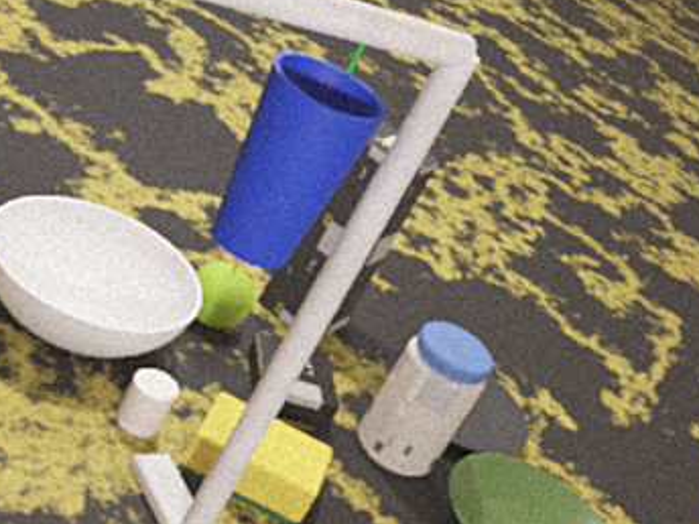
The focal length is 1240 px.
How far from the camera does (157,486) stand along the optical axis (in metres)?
0.923

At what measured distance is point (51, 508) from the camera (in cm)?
87.5

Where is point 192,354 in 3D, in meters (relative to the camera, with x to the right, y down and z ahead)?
(-0.138, 0.082, 1.104)

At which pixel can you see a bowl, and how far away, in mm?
(88, 277), 1111 mm

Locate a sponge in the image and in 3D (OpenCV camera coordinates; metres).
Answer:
(271, 470), at (-0.060, 0.160, 0.954)

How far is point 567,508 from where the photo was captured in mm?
1146

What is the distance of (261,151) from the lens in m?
0.658

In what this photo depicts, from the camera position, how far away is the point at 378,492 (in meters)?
1.060

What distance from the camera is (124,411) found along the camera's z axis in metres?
0.977

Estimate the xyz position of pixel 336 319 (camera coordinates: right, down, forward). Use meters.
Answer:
(-0.013, 0.058, 1.230)

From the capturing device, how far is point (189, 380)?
1.071m

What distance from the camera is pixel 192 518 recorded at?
2.902 ft
